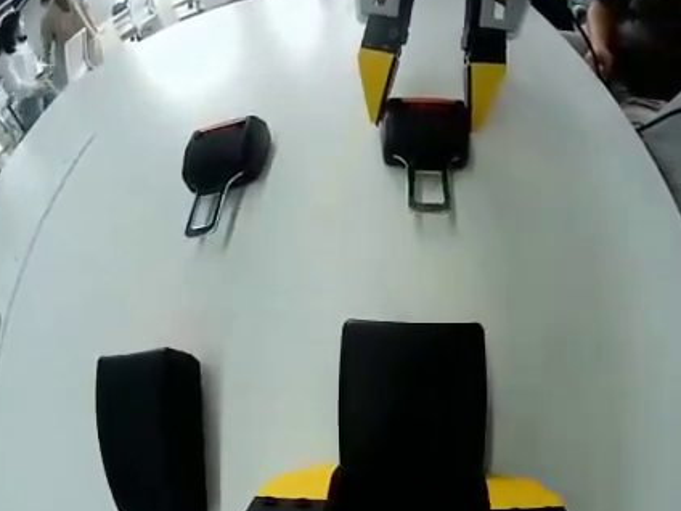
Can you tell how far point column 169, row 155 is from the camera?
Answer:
Somewhere near 0.229 metres.
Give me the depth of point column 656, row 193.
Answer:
About 0.150 metres.
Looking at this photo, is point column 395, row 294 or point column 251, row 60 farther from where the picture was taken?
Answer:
The more distant is point column 251, row 60.
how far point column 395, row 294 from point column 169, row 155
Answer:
approx 0.203 metres
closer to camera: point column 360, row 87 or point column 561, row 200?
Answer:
Point column 561, row 200 is nearer the lens.
